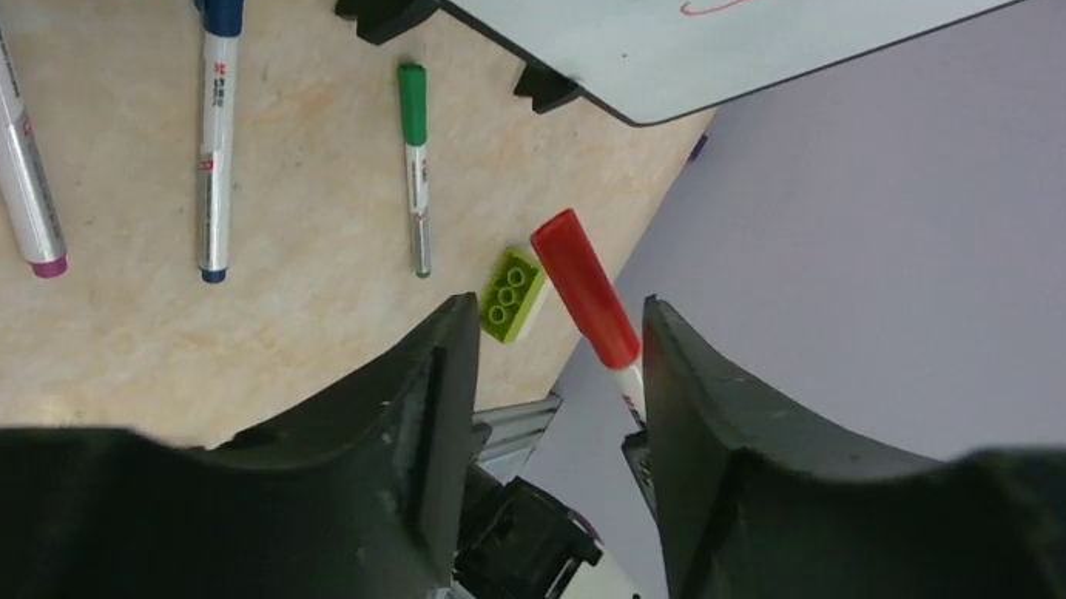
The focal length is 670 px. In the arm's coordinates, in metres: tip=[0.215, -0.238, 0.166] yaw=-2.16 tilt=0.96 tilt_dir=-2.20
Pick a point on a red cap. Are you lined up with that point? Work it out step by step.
Red cap: pixel (563, 247)
Going straight down, the gripper lands at: (146, 66)
Offset right in the picture ~ 0.012 m
Offset up in the picture ~ 0.008 m (as if seen from straight overhead; perspective puts the point's pixel below the landing spot)
Picture right, in the arm's axes = (cos(yaw), sin(yaw)) = (cos(-2.16), sin(-2.16)) = (-0.556, -0.831)
Picture up, in the arm's axes = (-sin(yaw), cos(yaw)) = (0.831, -0.556)
Move = offset right * picture right + offset up * picture up = 0.012 * (-0.556, -0.831) + 0.008 * (0.831, -0.556) = (0.000, -0.014) m
New position = tip + move = (0.215, -0.238) + (0.000, -0.014) = (0.215, -0.252) m
Distance to move = sqrt(0.000**2 + (-0.014)**2) = 0.014 m
Lined up (within 0.02 m)? 0.014 < 0.02, so yes
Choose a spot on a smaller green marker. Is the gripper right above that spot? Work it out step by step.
Smaller green marker: pixel (409, 73)
Going straight down, the gripper lands at: (146, 66)
Offset right in the picture ~ 0.094 m
Offset up in the picture ~ -0.060 m
Picture right, in the arm's axes = (cos(yaw), sin(yaw)) = (cos(-2.16), sin(-2.16)) = (-0.556, -0.831)
Picture up, in the arm's axes = (-sin(yaw), cos(yaw)) = (0.831, -0.556)
Move = offset right * picture right + offset up * picture up = 0.094 * (-0.556, -0.831) + (-0.060) * (0.831, -0.556) = (-0.102, -0.045) m
New position = tip + move = (0.215, -0.238) + (-0.102, -0.045) = (0.113, -0.283) m
Distance to move = sqrt((-0.102)**2 + (-0.045)**2) = 0.111 m
Lined up (within 0.02 m)? 0.111 >= 0.02, so no
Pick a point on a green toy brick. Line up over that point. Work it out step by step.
Green toy brick: pixel (517, 286)
Going straight down, the gripper lands at: (146, 66)
Offset right in the picture ~ 0.144 m
Offset up in the picture ~ -0.284 m
Picture right, in the arm's axes = (cos(yaw), sin(yaw)) = (cos(-2.16), sin(-2.16)) = (-0.556, -0.831)
Picture up, in the arm's axes = (-sin(yaw), cos(yaw)) = (0.831, -0.556)
Move = offset right * picture right + offset up * picture up = 0.144 * (-0.556, -0.831) + (-0.284) * (0.831, -0.556) = (-0.316, 0.038) m
New position = tip + move = (0.215, -0.238) + (-0.316, 0.038) = (-0.101, -0.200) m
Distance to move = sqrt((-0.316)**2 + 0.038**2) = 0.318 m
Lined up to begin with (within 0.02 m)? 0.318 >= 0.02, so no
